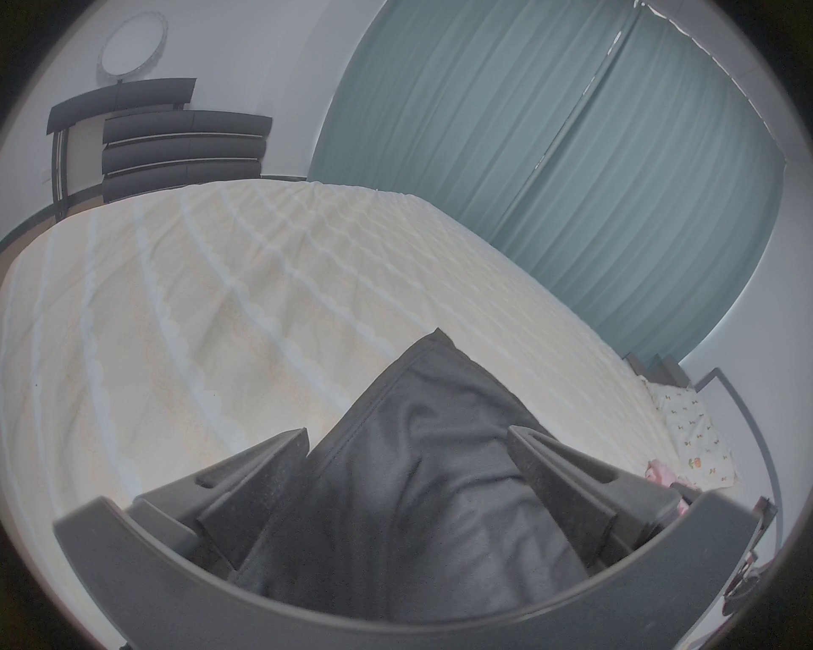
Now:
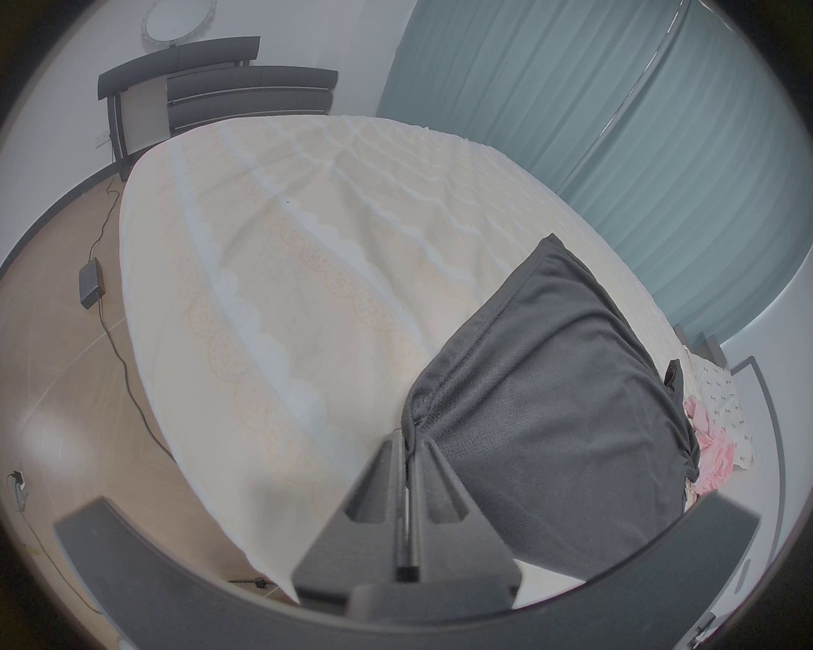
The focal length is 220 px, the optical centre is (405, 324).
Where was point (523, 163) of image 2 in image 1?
[453, 209]
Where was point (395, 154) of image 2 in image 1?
[212, 240]
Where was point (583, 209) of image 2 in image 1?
[518, 252]
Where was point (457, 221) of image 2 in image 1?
[205, 379]
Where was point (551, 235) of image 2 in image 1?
[436, 331]
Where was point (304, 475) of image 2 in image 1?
out of view
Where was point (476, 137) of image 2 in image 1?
[406, 185]
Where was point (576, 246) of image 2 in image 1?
[490, 322]
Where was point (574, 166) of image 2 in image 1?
[505, 208]
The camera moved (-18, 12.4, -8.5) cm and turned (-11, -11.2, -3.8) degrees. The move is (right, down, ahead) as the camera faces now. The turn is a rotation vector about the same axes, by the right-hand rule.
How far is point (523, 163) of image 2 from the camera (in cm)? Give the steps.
Match in image 1: (453, 209)
Lens distortion: too large to triangulate
Depth ≈ 113.5 cm
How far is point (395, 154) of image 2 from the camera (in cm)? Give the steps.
Match in image 1: (212, 240)
Lens distortion: too large to triangulate
Depth ≈ 31.9 cm
